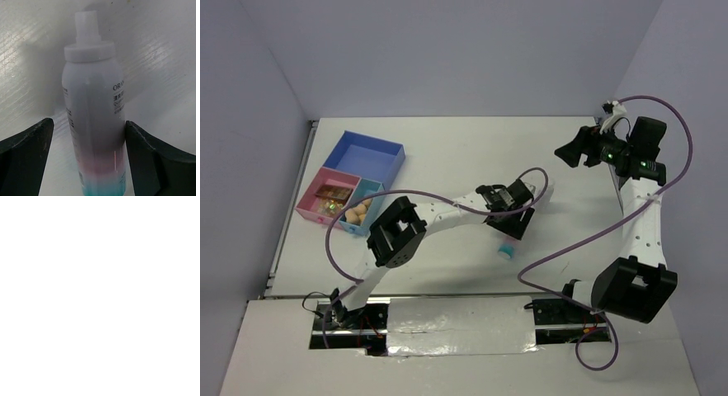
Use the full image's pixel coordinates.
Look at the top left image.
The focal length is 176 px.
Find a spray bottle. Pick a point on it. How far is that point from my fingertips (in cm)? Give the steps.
Where the fingertips would meet: pixel (87, 123), depth ≈ 14.9 cm
Spray bottle: pixel (94, 129), depth ≈ 12.1 cm
Forward = object depth − fingertip depth = 12.1 − 14.9 = -2.8 cm
Right of the fingertips ≈ 0.6 cm
Down from the fingertips ≈ 0.1 cm
Distance = √(forward² + right² + down²) = √((-2.8)² + 0.6² + 0.1²) = 2.9 cm
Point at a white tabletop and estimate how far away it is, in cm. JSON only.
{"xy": [184, 62], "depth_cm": 15.8}
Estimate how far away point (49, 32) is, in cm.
12.9
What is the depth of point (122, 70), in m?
0.151
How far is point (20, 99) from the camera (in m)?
0.147
